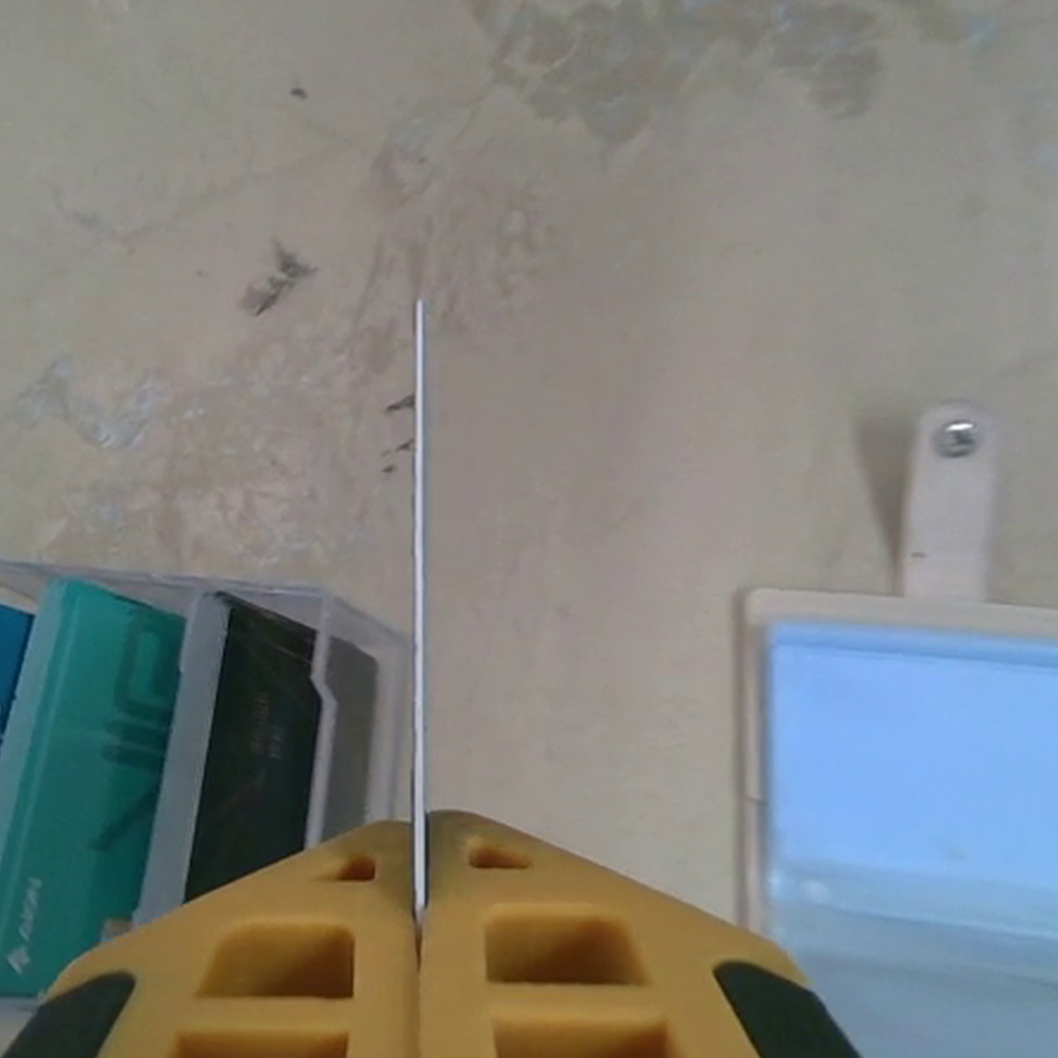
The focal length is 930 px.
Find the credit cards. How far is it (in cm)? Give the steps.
Pixel: (86, 760)
Edge pixels: (26, 995), (125, 599)
Size in the image = sqrt((125 - 26)^2 + (995 - 599)^2) = 408 px
Physical size: about 9.0 cm
Distance from the camera = focal length * physical size / size in the image = 930 * 9.0 / 408 = 20.5 cm
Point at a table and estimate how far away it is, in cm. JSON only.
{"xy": [724, 240], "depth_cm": 31.9}
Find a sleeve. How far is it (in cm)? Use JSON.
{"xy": [952, 772], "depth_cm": 23.2}
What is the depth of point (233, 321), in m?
0.336
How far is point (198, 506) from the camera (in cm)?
30.5
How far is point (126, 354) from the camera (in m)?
0.338
